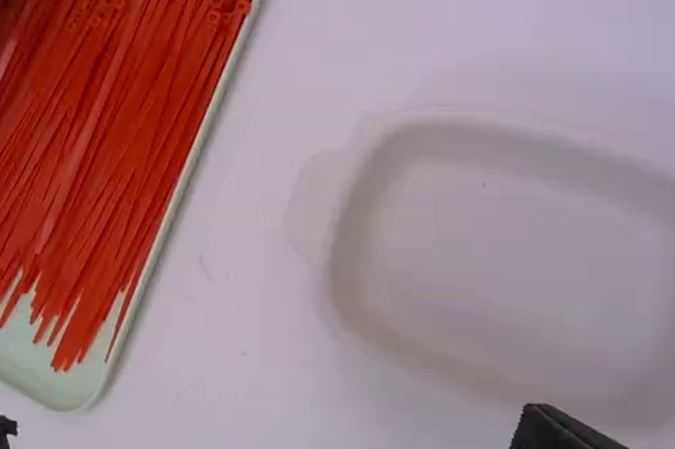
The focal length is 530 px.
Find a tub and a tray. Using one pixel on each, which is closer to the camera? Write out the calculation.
Tub: pixel (369, 158), depth ≈ 28.9 cm
Tray: pixel (31, 368), depth ≈ 37.1 cm
Compare the depths: 28.9 < 37.1
Answer: tub
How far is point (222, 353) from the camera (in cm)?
33.4
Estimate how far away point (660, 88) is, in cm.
28.7
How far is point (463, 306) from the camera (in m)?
0.297
